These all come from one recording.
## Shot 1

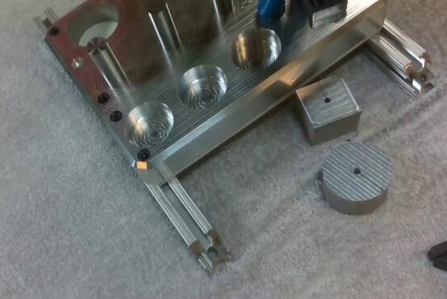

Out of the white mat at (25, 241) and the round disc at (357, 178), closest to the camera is the round disc.
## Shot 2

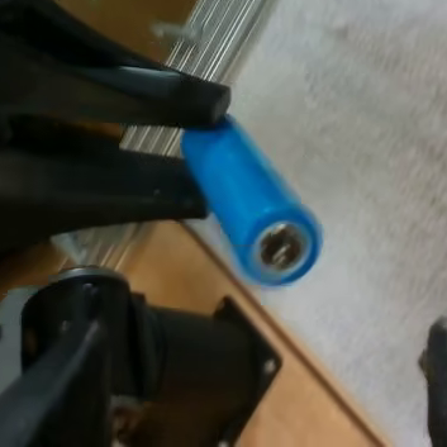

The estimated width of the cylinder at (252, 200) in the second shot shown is 1.8 cm.
